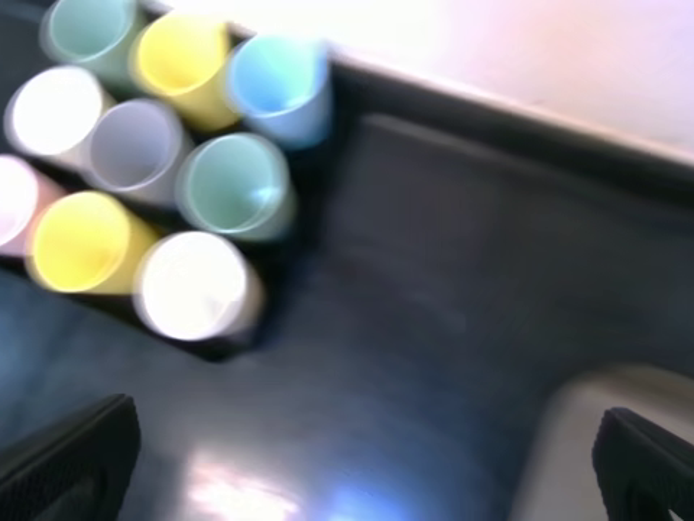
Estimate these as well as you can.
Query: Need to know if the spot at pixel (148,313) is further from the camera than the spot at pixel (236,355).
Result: no
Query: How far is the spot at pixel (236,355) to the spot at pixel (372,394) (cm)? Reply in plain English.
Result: The actual distance between the spot at pixel (236,355) and the spot at pixel (372,394) is close to 12.0 cm.
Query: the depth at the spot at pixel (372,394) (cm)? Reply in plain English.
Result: From the lens, the spot at pixel (372,394) is about 38.0 cm away.
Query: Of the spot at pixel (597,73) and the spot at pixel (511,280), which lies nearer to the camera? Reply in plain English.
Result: The nearer to the camera, of the spot at pixel (597,73) and the spot at pixel (511,280), is the spot at pixel (597,73).
